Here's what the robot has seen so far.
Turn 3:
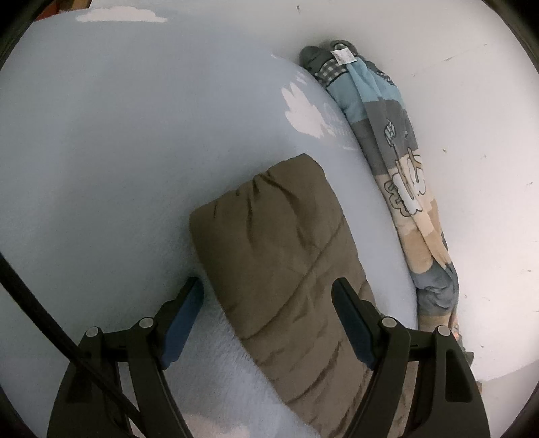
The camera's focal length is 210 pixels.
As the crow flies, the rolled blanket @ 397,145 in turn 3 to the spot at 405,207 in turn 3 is 15 centimetres.
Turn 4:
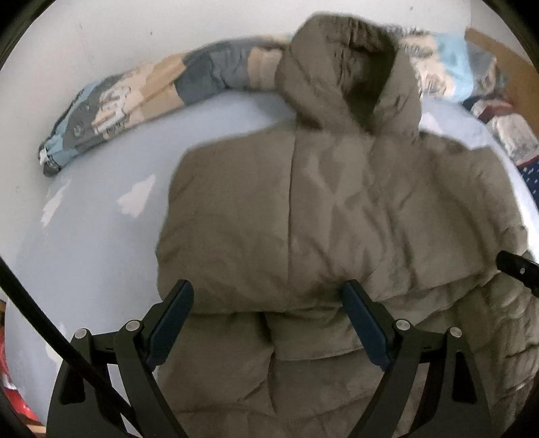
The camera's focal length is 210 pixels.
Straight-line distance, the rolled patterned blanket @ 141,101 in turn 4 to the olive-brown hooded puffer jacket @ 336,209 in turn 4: 52 centimetres.
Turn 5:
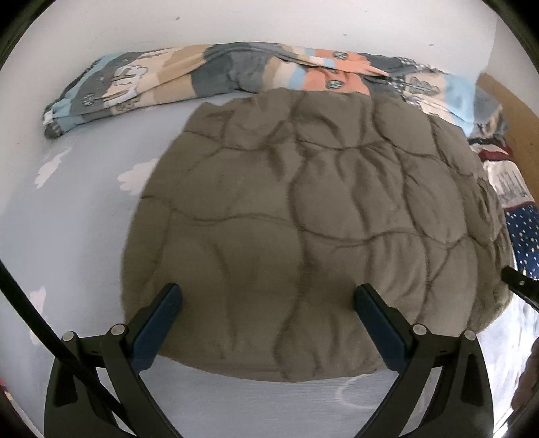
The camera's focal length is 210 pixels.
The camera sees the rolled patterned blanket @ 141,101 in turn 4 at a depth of 37 centimetres.
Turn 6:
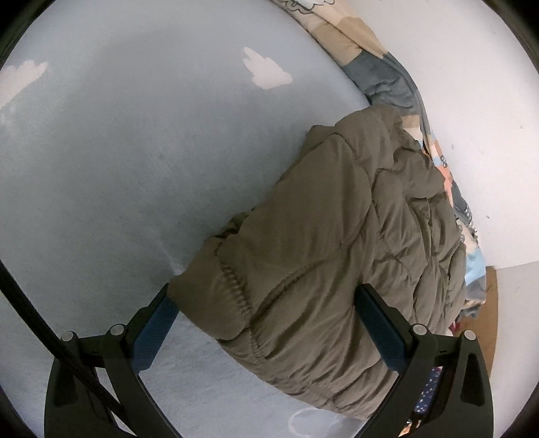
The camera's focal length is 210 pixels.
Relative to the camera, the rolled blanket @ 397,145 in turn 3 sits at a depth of 39 centimetres.
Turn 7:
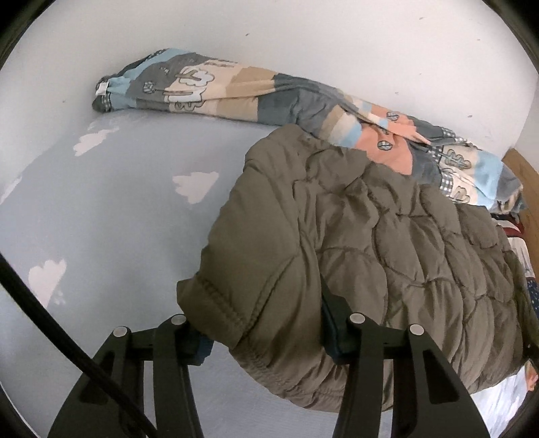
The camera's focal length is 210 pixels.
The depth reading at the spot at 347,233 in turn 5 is 13 centimetres.
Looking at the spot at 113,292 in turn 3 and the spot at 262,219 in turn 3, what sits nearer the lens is the spot at 113,292 in turn 3.
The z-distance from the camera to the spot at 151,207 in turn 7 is 27 centimetres.
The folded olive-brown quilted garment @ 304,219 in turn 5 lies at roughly 13 centimetres from the camera.
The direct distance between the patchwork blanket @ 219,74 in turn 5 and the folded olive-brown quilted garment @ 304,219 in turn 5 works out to 46 centimetres.
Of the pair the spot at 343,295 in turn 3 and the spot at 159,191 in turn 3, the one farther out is the spot at 159,191 in turn 3.
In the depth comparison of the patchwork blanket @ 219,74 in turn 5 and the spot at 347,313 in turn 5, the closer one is the spot at 347,313 in turn 5.
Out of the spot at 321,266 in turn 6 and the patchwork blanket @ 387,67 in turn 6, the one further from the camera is the patchwork blanket @ 387,67 in turn 6.
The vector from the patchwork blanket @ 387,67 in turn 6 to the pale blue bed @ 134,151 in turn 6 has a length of 51 centimetres.
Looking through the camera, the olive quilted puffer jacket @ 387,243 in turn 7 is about 16 centimetres away.
